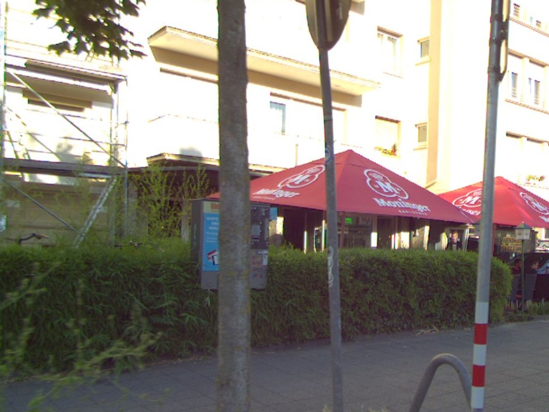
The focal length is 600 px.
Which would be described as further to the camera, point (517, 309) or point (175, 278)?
point (517, 309)

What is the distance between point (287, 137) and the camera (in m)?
15.6

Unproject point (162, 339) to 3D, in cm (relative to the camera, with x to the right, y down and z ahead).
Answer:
(-122, 142, 665)

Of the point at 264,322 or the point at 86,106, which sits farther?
the point at 86,106

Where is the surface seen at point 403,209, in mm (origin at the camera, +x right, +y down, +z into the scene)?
(2176, 58, 9904)

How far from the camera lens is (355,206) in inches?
367

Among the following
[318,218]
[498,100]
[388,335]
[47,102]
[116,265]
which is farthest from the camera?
[318,218]

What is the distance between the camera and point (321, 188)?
9980mm

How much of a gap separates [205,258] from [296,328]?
1.60m

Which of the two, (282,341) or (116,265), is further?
(282,341)

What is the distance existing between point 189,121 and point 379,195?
578cm

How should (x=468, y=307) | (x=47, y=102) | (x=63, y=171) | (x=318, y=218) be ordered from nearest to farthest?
(x=468, y=307)
(x=63, y=171)
(x=47, y=102)
(x=318, y=218)

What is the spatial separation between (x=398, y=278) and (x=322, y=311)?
1449 millimetres

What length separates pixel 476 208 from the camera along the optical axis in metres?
13.0

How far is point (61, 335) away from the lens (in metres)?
6.15

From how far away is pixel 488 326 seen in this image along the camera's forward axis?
32.2 feet

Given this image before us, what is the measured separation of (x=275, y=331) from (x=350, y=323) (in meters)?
1.21

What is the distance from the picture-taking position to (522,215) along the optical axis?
11946 mm

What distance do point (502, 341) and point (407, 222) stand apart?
11.3 m

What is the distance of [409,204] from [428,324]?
205cm

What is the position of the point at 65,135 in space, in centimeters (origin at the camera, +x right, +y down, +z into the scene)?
(-461, -148, 1402)

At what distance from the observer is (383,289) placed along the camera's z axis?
8435mm

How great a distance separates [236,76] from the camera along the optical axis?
2657 mm
